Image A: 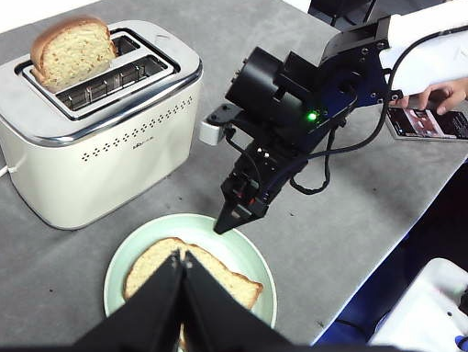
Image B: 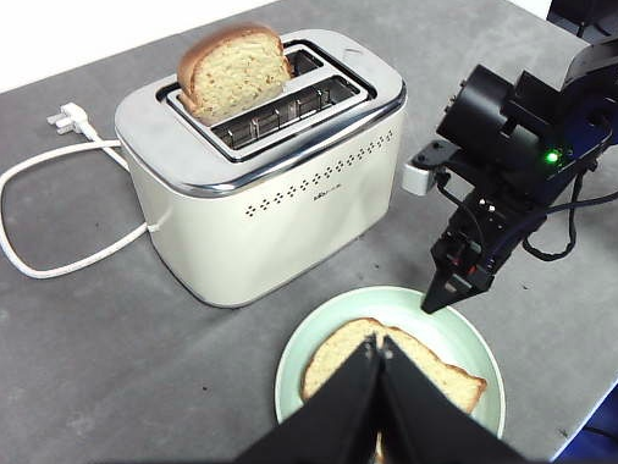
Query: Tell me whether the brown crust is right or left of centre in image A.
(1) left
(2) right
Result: (1)
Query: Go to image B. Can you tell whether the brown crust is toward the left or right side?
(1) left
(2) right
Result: (1)
